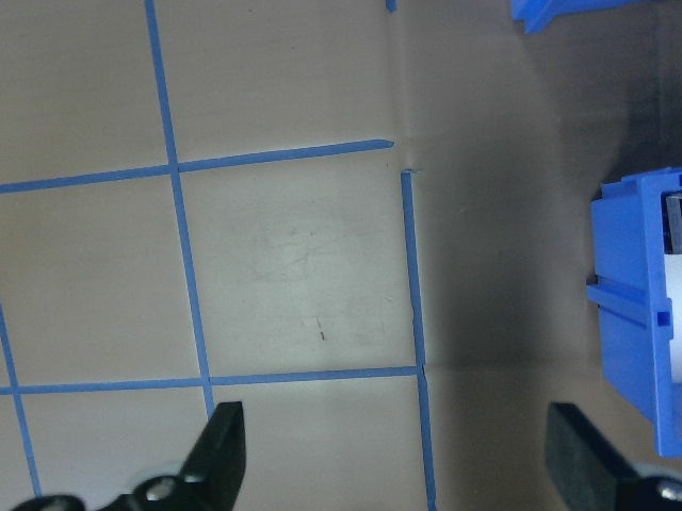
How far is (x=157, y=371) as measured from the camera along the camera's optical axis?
0.56 m

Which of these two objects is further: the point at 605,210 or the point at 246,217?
the point at 246,217

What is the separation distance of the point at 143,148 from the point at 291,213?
0.17 m

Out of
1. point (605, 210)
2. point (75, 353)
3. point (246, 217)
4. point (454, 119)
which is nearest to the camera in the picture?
point (605, 210)

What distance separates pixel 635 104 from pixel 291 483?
53.3 cm

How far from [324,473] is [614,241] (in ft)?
1.27

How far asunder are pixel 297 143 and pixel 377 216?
0.364 feet

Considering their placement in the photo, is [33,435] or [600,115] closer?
[600,115]

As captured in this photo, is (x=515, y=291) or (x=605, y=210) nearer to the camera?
(x=605, y=210)

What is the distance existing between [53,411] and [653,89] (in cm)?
73.3

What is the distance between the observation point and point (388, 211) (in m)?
0.50

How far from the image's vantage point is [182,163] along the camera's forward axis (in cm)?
52.2

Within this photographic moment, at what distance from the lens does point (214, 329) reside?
1.796ft

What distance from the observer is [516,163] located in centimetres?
48.0

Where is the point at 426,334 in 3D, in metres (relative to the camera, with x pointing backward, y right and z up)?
(-0.518, 0.085, -0.083)

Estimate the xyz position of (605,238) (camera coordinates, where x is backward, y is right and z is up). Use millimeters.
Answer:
(-447, 236, 15)

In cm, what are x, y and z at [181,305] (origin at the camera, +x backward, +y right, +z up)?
(-54.8, -18.2, -5.5)

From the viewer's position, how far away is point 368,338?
0.53m

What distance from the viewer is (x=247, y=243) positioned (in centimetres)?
52.7

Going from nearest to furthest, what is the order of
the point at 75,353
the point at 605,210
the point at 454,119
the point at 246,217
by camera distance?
the point at 605,210
the point at 454,119
the point at 246,217
the point at 75,353

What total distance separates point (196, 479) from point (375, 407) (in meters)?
0.45

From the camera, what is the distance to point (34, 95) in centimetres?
53.0

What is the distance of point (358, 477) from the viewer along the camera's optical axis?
0.55 meters
